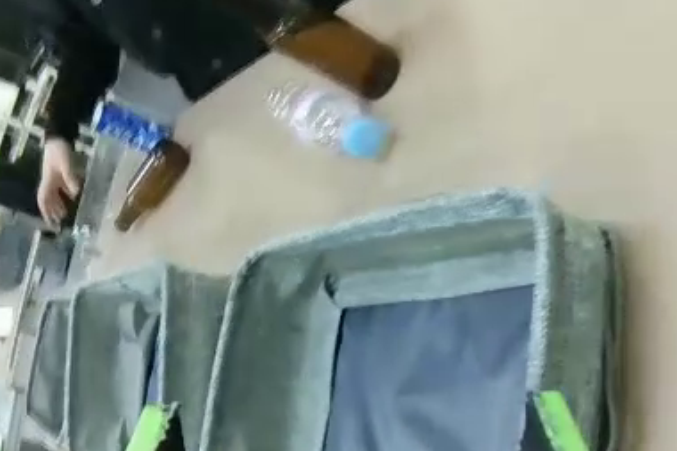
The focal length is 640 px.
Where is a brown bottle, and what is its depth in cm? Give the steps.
Position in the image: (301, 32)
Edge pixels: (283, 52), (309, 3)
Span in the image = sqrt((309 - 283)**2 + (52 - 3)**2) = 55 px
Actual span ~ 4.7 cm
Distance from the camera = focal length * actual span / span in the image = 640 * 4.7 / 55 = 54.7 cm
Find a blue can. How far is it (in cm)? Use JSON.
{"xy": [113, 122], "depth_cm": 96.1}
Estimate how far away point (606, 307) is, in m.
0.308
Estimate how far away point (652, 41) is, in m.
0.355
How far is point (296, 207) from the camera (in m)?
0.631
